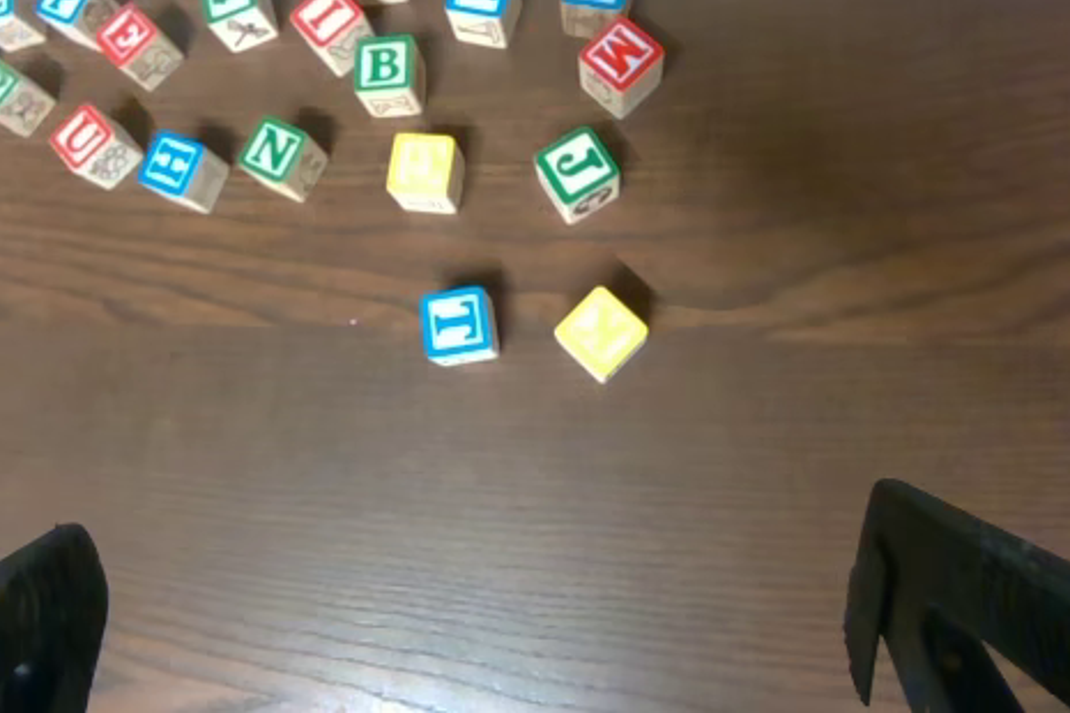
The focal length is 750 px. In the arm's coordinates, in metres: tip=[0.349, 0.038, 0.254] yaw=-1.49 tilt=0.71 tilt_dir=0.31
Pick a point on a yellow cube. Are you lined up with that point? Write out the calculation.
Yellow cube: pixel (426, 169)
Spot straight below the gripper: (566, 516)
Offset right in the picture ~ -0.060 m
Offset up in the picture ~ 0.160 m
Picture right, in the arm's axes = (cos(yaw), sin(yaw)) = (cos(-1.49), sin(-1.49)) = (0.081, -0.997)
Picture up, in the arm's axes = (-sin(yaw), cos(yaw)) = (0.997, 0.081)
Move = offset right * picture right + offset up * picture up = -0.060 * (0.081, -0.997) + 0.160 * (0.997, 0.081) = (0.155, 0.073) m
Target = tip + move = (0.349, 0.038) + (0.155, 0.073) = (0.504, 0.111) m
Distance to move = sqrt(0.155**2 + 0.073**2) = 0.171 m
Lined up (within 0.02 m)? 0.171 >= 0.02, so no
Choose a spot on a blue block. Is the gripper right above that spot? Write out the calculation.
Blue block: pixel (456, 313)
Spot straight below the gripper: (566, 516)
Offset right in the picture ~ -0.046 m
Offset up in the picture ~ 0.089 m
Picture right, in the arm's axes = (cos(yaw), sin(yaw)) = (cos(-1.49), sin(-1.49)) = (0.081, -0.997)
Picture up, in the arm's axes = (-sin(yaw), cos(yaw)) = (0.997, 0.081)
Move = offset right * picture right + offset up * picture up = -0.046 * (0.081, -0.997) + 0.089 * (0.997, 0.081) = (0.085, 0.053) m
Target = tip + move = (0.349, 0.038) + (0.085, 0.053) = (0.434, 0.091) m
Distance to move = sqrt(0.085**2 + 0.053**2) = 0.100 m
Lined up (within 0.02 m)? 0.100 >= 0.02, so no
